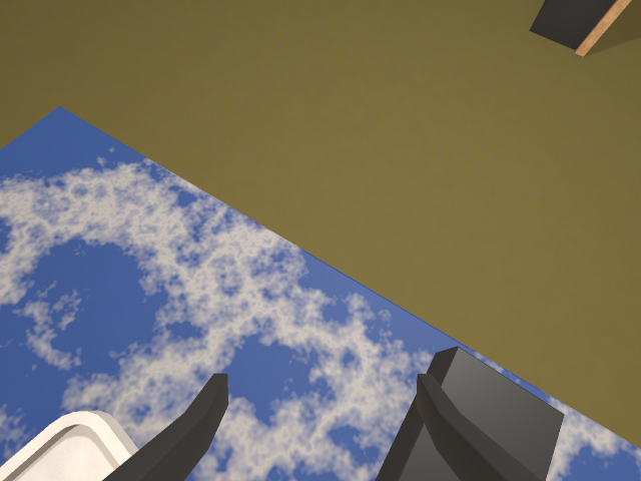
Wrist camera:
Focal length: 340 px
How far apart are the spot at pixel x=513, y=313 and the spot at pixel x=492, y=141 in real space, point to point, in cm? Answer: 64.3
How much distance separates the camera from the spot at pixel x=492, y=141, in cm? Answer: 126.0
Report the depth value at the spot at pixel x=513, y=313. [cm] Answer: 98.8
